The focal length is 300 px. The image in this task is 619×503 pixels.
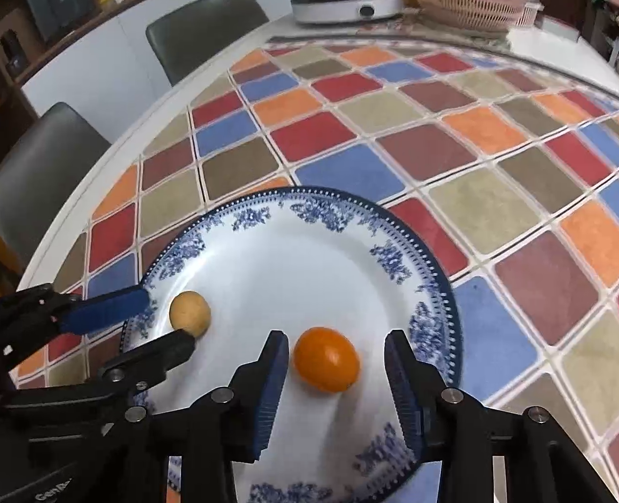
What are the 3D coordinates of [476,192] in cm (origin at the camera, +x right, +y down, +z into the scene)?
(12.4, -4.5, 19.9)

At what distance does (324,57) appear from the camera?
385 mm

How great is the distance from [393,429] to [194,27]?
0.892m

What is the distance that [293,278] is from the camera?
0.188 metres

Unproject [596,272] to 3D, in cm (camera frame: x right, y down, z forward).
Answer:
(20.3, 1.4, 14.2)

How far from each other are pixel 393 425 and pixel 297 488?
58mm

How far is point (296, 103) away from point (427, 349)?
11.41 inches

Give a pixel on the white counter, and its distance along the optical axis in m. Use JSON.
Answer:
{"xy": [551, 48], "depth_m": 0.361}

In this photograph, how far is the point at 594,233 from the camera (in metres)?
0.157

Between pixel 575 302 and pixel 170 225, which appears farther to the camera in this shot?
pixel 170 225

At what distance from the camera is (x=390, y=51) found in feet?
1.211

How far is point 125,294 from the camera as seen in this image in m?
0.148

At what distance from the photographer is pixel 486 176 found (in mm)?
205

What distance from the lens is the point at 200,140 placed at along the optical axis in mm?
315

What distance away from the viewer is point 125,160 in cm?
34.5

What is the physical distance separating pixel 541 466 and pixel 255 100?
1.327 feet

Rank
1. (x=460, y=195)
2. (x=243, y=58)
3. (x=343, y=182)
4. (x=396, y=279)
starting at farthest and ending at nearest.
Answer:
(x=243, y=58), (x=343, y=182), (x=460, y=195), (x=396, y=279)

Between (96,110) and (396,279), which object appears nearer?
(396,279)
